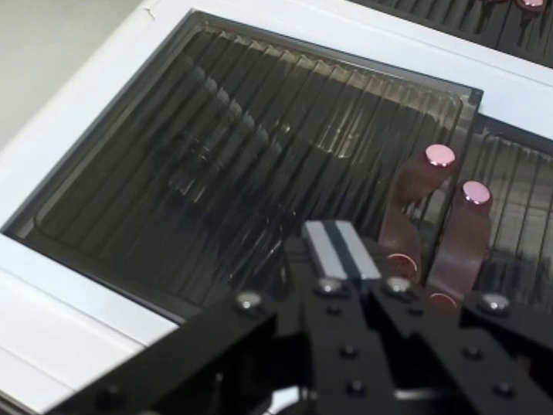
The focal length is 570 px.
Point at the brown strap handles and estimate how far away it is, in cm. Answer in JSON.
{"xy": [456, 251], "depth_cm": 27.0}
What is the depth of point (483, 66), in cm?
37.1
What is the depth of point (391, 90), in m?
0.35
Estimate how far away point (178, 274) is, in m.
0.28
